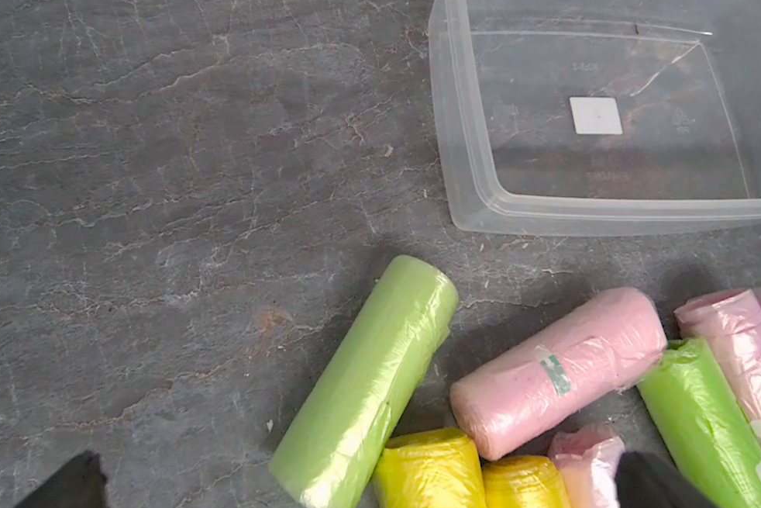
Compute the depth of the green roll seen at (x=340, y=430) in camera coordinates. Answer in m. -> 0.282m
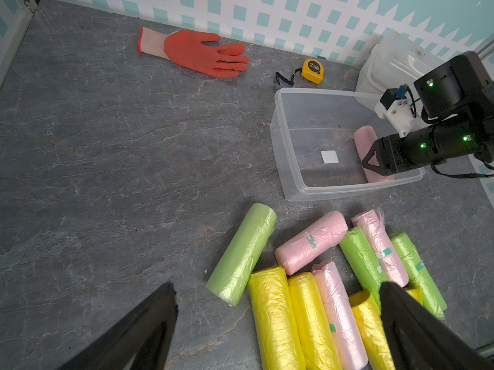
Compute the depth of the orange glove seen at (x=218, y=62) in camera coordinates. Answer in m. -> 0.464m
